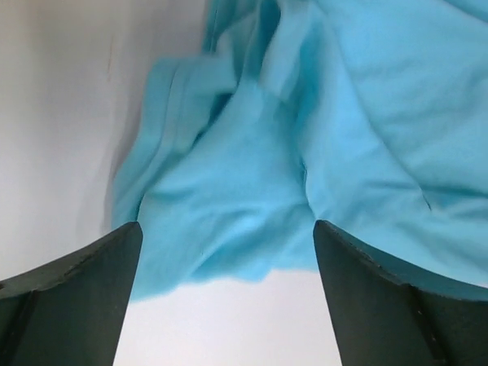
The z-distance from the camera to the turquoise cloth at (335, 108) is 193 millimeters.
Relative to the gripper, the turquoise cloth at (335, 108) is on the right.
